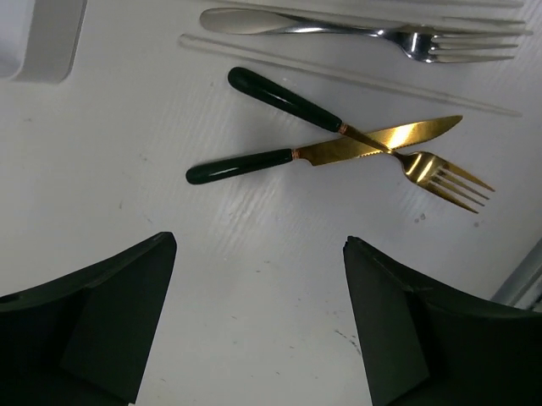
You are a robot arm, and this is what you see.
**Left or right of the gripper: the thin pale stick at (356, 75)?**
right

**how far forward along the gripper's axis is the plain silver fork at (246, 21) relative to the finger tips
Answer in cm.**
about 15.0 centimeters

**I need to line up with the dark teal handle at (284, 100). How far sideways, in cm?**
1.4 centimeters right

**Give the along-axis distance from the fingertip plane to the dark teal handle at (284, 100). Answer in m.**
about 0.116 meters

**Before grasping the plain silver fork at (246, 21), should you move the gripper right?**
no

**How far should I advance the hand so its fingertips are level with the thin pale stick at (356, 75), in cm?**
about 12.7 centimeters

